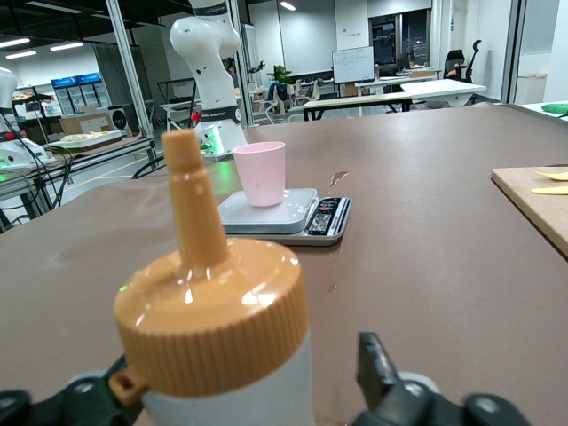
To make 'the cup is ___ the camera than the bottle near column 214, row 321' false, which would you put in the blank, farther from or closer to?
Closer to.
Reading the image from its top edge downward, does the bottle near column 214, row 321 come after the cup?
Yes.
